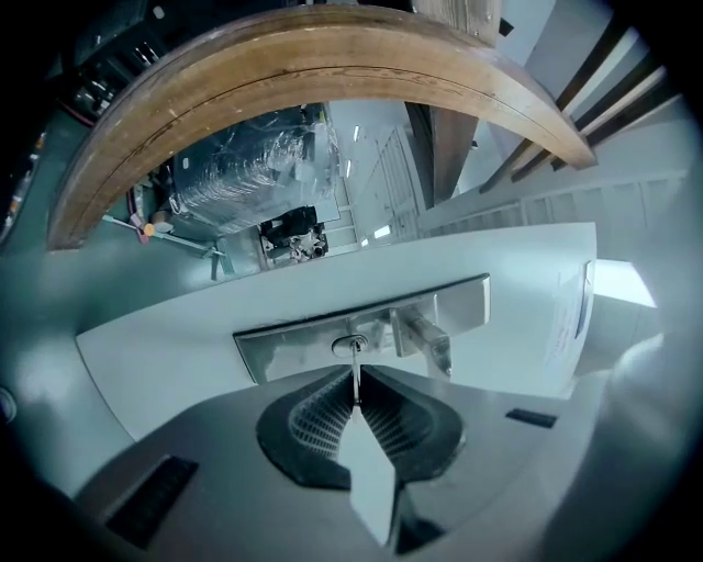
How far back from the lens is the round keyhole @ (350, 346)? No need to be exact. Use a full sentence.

The distance between the lens and the round keyhole @ (350, 346) is 7 inches.

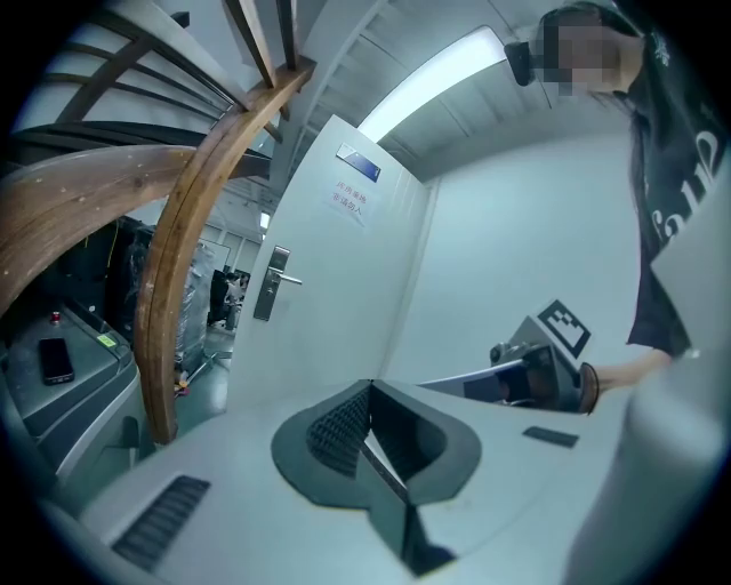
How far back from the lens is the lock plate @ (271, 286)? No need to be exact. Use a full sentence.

The distance between the lens and the lock plate @ (271, 286) is 28 inches.

